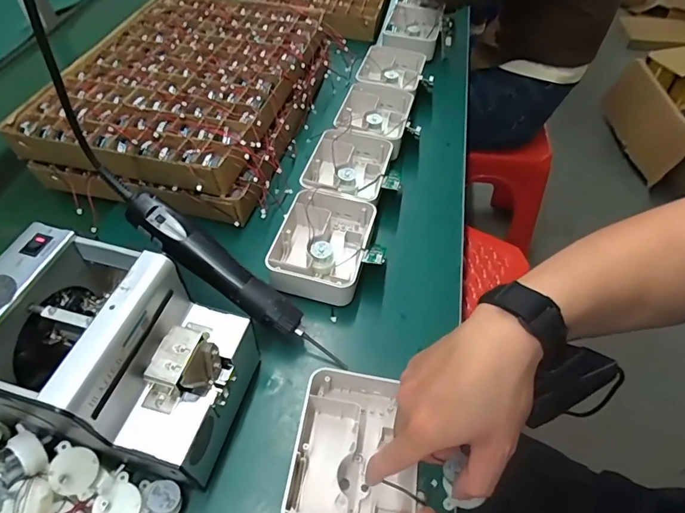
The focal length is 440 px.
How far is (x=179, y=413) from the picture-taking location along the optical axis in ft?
1.069

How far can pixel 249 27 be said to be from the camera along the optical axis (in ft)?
2.260

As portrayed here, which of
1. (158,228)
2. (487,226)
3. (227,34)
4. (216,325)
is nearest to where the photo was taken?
(216,325)

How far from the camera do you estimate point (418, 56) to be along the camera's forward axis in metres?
0.748

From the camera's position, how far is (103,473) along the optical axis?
1.120ft

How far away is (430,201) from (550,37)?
1.830 feet

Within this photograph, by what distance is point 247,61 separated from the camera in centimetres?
61.9

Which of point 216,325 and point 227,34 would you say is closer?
point 216,325

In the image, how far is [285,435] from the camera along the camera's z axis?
1.307 ft

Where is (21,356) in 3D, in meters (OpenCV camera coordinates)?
(-0.237, 0.074, 0.325)

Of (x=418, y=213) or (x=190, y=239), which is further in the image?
(x=418, y=213)

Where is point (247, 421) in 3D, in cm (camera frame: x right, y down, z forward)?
(-8.8, 15.2, 40.4)

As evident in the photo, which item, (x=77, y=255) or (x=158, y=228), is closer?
(x=77, y=255)

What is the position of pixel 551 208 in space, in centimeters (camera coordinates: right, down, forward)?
(74.2, -17.0, 155.9)

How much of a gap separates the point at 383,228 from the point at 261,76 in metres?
0.270

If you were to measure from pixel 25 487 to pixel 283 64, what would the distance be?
1.817ft

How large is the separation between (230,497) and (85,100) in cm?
50.6

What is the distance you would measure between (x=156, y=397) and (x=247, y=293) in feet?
0.413

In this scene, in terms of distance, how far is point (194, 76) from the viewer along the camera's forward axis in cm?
59.3

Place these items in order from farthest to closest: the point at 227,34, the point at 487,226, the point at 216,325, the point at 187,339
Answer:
the point at 487,226
the point at 227,34
the point at 216,325
the point at 187,339

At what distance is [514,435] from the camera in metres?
0.282

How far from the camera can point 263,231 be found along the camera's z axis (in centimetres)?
53.7

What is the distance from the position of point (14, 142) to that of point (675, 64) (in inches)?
79.49
